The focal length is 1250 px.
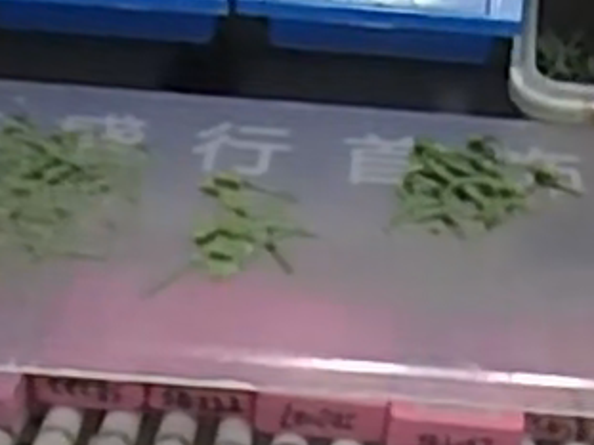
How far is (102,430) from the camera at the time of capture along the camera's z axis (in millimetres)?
516

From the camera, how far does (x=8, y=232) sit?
440mm

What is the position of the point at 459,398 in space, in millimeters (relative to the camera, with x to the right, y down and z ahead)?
(65, 70, 494)

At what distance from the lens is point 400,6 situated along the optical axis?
0.536 m

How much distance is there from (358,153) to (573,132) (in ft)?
0.300

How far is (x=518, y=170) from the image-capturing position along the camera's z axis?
48.2 cm

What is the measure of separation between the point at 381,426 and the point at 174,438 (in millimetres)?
84

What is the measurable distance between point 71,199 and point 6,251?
3.3cm

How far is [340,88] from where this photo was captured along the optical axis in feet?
2.604

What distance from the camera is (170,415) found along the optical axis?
1.693ft

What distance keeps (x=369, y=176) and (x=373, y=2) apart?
9.3 cm

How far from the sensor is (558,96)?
1.679ft

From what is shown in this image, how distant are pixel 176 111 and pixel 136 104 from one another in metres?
0.018

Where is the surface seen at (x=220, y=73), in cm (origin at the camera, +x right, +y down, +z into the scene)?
(-4.8, -9.4, 79.6)

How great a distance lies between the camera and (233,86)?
0.798m

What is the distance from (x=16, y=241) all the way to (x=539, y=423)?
21.7 centimetres

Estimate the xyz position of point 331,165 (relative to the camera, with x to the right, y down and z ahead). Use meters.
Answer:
(0.014, -0.022, 0.490)

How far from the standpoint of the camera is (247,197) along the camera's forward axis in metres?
0.452
